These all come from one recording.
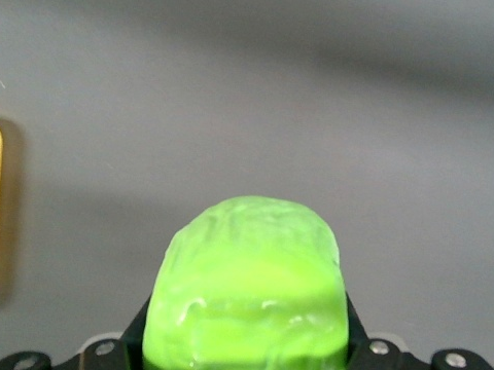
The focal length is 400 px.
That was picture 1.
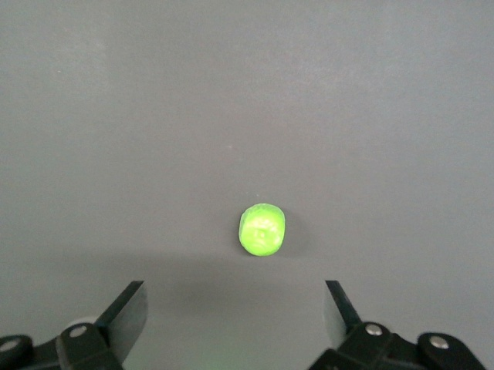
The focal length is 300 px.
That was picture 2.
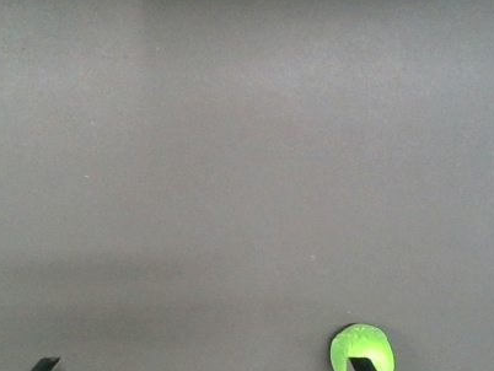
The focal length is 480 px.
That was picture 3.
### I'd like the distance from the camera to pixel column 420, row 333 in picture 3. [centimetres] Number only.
61

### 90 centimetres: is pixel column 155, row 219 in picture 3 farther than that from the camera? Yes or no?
No.

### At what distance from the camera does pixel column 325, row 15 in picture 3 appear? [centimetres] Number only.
56

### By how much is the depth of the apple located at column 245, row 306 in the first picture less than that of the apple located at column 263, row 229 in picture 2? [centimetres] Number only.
29

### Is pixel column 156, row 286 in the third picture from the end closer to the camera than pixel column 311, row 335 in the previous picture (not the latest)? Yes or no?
Yes.

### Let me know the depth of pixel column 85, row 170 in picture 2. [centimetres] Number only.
48

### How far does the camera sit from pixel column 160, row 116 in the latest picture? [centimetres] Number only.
57

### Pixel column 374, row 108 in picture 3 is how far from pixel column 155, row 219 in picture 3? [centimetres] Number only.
29

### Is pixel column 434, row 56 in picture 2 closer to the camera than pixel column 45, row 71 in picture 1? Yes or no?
Yes.

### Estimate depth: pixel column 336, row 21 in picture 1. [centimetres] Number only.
49

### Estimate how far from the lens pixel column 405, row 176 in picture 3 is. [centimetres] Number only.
58

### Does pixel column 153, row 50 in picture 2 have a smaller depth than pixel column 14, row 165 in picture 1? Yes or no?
Yes.

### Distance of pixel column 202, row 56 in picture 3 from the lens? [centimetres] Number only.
56

